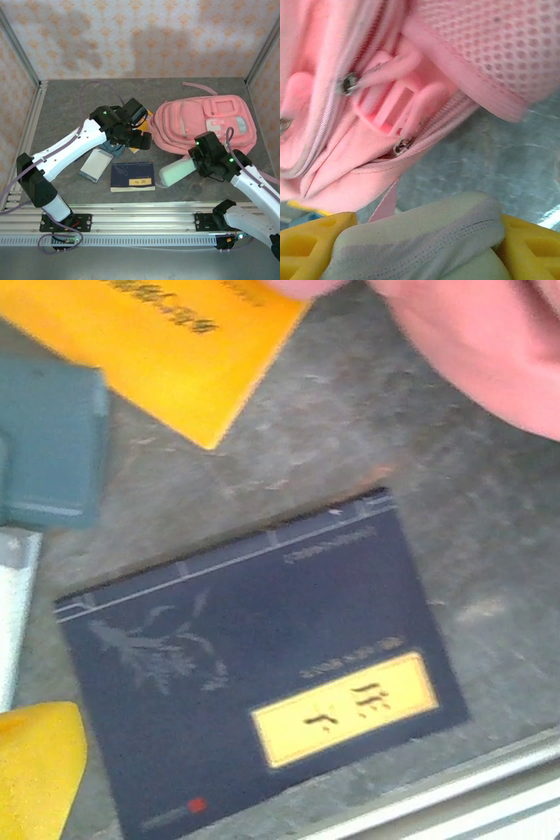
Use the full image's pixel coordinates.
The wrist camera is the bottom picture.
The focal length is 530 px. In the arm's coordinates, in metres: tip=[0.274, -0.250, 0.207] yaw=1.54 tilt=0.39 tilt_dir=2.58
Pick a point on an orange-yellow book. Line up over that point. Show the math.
Orange-yellow book: pixel (124, 293)
Spot straight below the gripper: (254, 550)
Error right in the picture ≈ -0.057 m
Error up in the picture ≈ 0.125 m
Picture right, in the arm's axes = (cos(yaw), sin(yaw)) = (cos(1.54), sin(1.54)) = (0.031, 1.000)
Picture up, in the arm's axes = (-sin(yaw), cos(yaw)) = (-1.000, 0.031)
Move = error right * picture right + error up * picture up = -0.057 * (0.031, 1.000) + 0.125 * (-1.000, 0.031) = (-0.127, -0.053) m
New position = tip + move = (0.274, -0.250) + (-0.127, -0.053) = (0.147, -0.303) m
Distance to move = sqrt((-0.127)^2 + (-0.053)^2) = 0.138 m
Lined up before moving (within 0.02 m)? 0.138 >= 0.02, so no
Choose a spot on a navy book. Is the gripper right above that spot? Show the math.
Navy book: pixel (257, 667)
Spot straight below the gripper: (254, 550)
Error right in the picture ≈ -0.001 m
Error up in the picture ≈ -0.060 m
Picture right, in the arm's axes = (cos(yaw), sin(yaw)) = (cos(1.54), sin(1.54)) = (0.031, 1.000)
Picture up, in the arm's axes = (-sin(yaw), cos(yaw)) = (-1.000, 0.031)
Move = error right * picture right + error up * picture up = -0.001 * (0.031, 1.000) + (-0.060) * (-1.000, 0.031) = (0.060, -0.003) m
New position = tip + move = (0.274, -0.250) + (0.060, -0.003) = (0.334, -0.253) m
Distance to move = sqrt(0.060^2 + (-0.003)^2) = 0.060 m
Lined up (within 0.02 m)? 0.060 >= 0.02, so no
